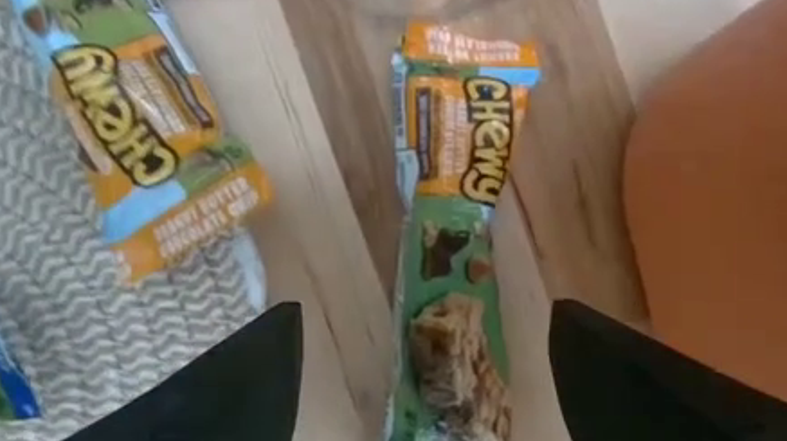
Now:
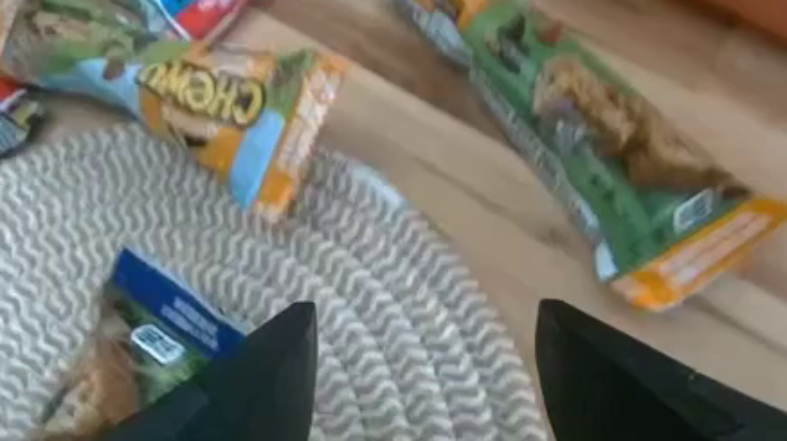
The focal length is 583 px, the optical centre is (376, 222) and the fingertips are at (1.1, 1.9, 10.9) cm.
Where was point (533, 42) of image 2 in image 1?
[460, 267]
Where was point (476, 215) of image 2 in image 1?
[321, 340]
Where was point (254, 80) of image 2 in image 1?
[173, 151]
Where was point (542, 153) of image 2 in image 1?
[398, 350]
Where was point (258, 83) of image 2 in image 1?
[175, 157]
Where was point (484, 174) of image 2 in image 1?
[351, 318]
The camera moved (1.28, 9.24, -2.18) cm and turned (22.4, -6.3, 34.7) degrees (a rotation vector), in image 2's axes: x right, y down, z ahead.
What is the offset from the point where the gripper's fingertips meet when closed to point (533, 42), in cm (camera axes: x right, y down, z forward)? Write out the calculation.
Same point in image 1: (460, 267)
Lens distortion: small
With the camera's turn undone = (460, 267) rotated by (-22.4, 6.3, -34.7) degrees = (619, 418)
Parallax in y = 418 - 42 = 376 px
Pixels from centre = 418 - 222 = 196 px
Depth = (focal length × move down - pixels from centre × move ahead) / parallax = (583 × 9.24 - 196 × (-2.18)) / 376 = (5386.92 - (-427.28)) / 376 = 5814.2 / 376 = 15.5 cm
Right of the camera = (x - centre x) × depth / focal length = (533 - 376) × 15.5 / 583 = 4.2 cm
Down from the camera = (y - centre y) × depth / focal length = (42 - 222) × 15.5 / 583 = -4.8 cm
From the fingertips = (right, down, depth) - fingertips = (4.2, -4.8, 15.5) - (1.1, 1.9, 10.9) = (3.1, -6.7, 4.6) cm
Between the fingers? no
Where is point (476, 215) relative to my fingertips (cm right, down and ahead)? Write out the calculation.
Same point in image 1: (321, 340)
Lens distortion: small
With the camera's turn undone = (321, 340) rotated by (-22.4, 6.3, -34.7) degrees = (545, 590)
Parallax in y = 590 - 215 = 375 px
Pixels from centre = 590 - 222 = 368 px
Depth = (focal length × move down - pixels from centre × move ahead) / parallax = (583 × 9.24 - 368 × (-2.18)) / 375 = (5386.92 - (-802.24)) / 375 = 6189.16 / 375 = 16.5 cm
Right of the camera = (x - centre x) × depth / focal length = (476 - 376) × 16.5 / 583 = 2.8 cm
Down from the camera = (y - centre y) × depth / focal length = (215 - 222) × 16.5 / 583 = -0.2 cm
From the fingertips = (right, down, depth) - fingertips = (2.8, -0.2, 16.5) - (1.1, 1.9, 10.9) = (1.7, -2.1, 5.6) cm
Between the fingers? no
